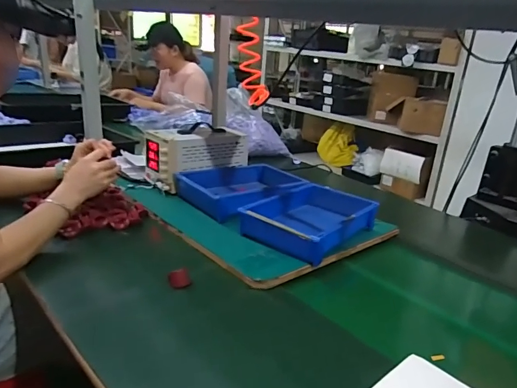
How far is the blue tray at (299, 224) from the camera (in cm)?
95.6
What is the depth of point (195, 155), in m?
1.09
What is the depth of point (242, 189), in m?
1.06
